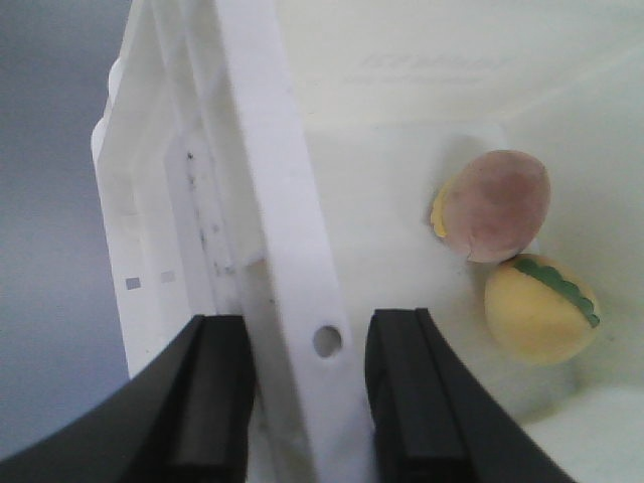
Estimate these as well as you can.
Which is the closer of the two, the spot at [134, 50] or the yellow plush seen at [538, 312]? spot at [134, 50]
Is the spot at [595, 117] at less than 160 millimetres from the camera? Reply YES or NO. NO
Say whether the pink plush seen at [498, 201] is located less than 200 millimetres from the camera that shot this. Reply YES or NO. NO
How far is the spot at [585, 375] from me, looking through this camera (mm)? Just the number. 398
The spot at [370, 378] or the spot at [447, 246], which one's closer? spot at [370, 378]
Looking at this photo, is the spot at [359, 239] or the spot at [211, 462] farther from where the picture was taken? spot at [359, 239]
